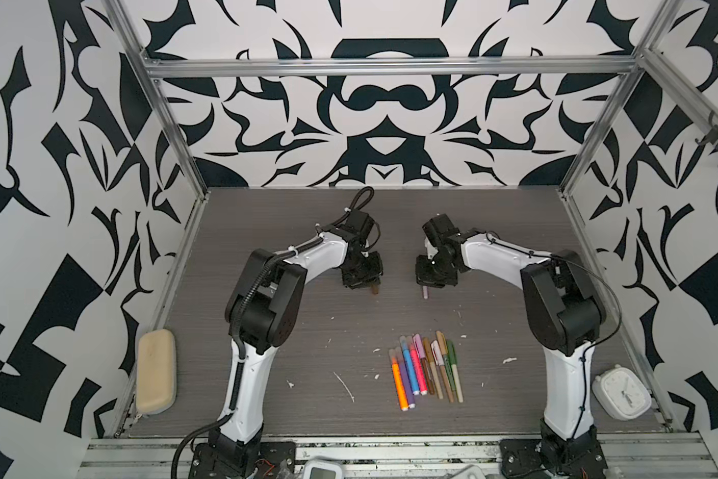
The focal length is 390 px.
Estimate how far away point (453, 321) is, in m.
0.947
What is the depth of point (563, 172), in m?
1.231
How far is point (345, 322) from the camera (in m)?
0.944
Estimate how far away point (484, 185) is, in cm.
127.3
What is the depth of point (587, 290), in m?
0.569
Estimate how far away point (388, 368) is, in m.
0.873
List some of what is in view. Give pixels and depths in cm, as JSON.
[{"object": "purple highlighter pen", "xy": [407, 384], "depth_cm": 84.0}, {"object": "orange highlighter pen", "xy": [399, 384], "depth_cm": 83.9}]
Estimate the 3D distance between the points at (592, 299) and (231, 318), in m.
0.535
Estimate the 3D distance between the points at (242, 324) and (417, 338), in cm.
46.6
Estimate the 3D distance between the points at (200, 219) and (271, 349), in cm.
74.3
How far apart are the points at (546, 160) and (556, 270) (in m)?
0.711
